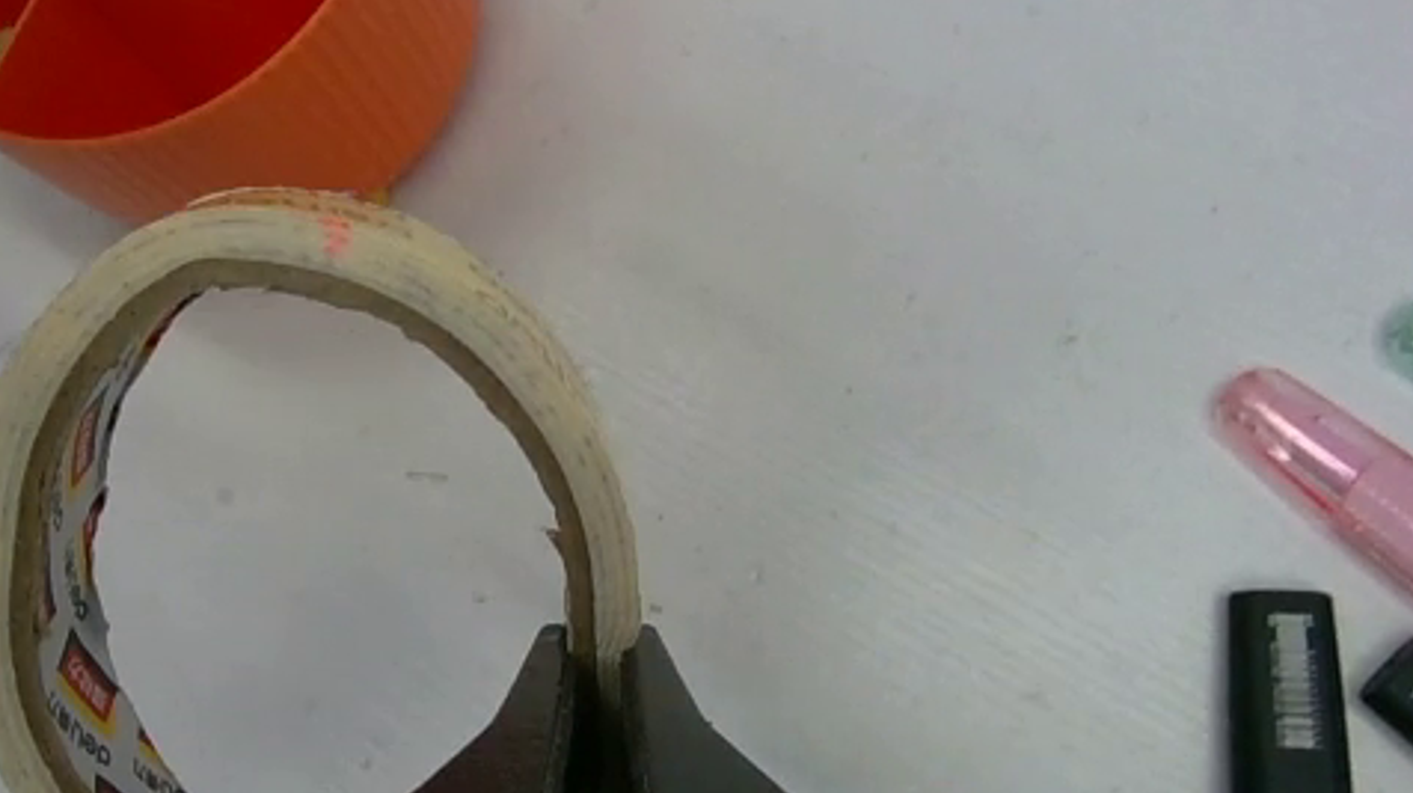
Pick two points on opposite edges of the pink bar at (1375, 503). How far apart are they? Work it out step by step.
Physical size ≈ 2.7 cm
Endpoints: (1347, 545), (1410, 455)
Size in the image = √((1410 - 1347)² + (545 - 455)²) = 110 px
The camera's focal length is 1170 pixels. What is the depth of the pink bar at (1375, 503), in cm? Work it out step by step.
Depth = focal length · physical size / size in the image = 1170 · 2.7 / 110 = 28.7 cm
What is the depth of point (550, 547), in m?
0.331
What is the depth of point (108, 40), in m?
0.302
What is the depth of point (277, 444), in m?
0.351
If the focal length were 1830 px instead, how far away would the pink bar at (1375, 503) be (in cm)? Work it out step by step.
Depth = focal length · physical size / size in the image = 1830 · 2.7 / 110 = 44.9 cm
